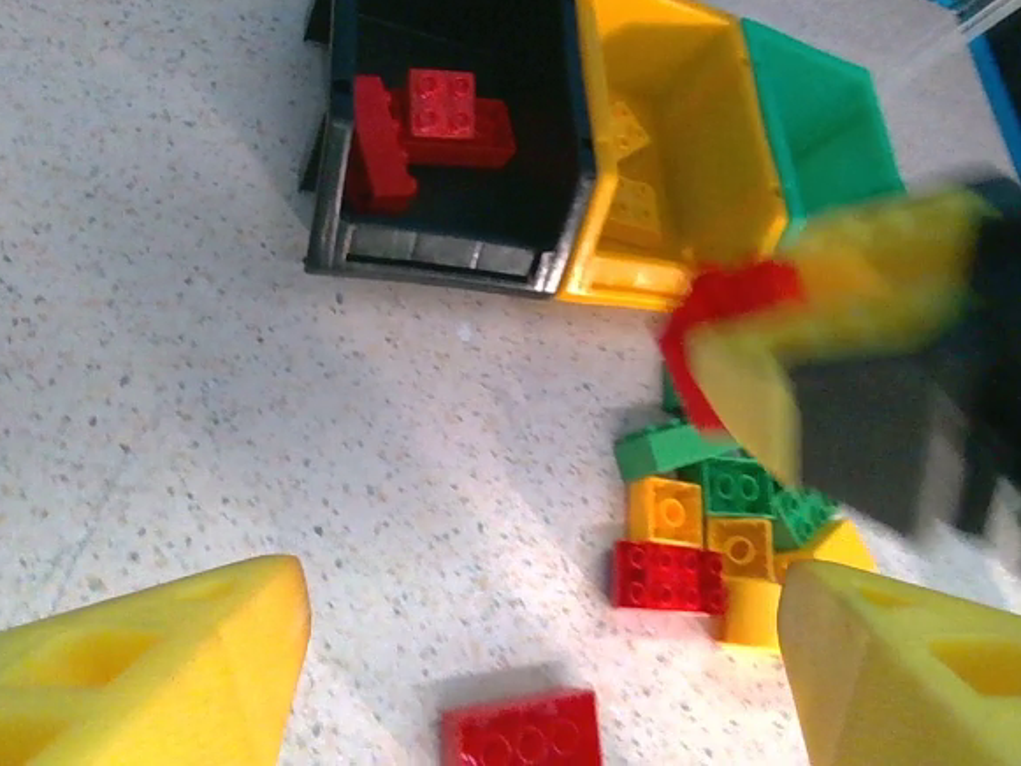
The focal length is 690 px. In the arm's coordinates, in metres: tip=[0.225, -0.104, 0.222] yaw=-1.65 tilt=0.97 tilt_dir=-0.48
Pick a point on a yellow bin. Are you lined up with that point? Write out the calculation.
Yellow bin: at (673, 151)
Where the gripper would land if it went straight down: (276, 612)
Gap right in the image ≈ 0.204 m
Gap up in the image ≈ 0.282 m
Image right, in the arm's axes = (cos(yaw), sin(yaw)) = (cos(-1.65), sin(-1.65)) = (-0.079, -0.997)
Image up, in the arm's axes = (-sin(yaw), cos(yaw)) = (0.997, -0.079)
Move = gap right × image right + gap up × image up = 0.204 × (-0.079, -0.997) + 0.282 × (0.997, -0.079) = (0.265, -0.226) m
Goal = tip + move = (0.225, -0.104) + (0.265, -0.226) = (0.490, -0.330) m
Length of the move = √(0.265² + (-0.226)²) = 0.348 m
Lined up (within 0.02 m)? 0.348 ≥ 0.02, so no
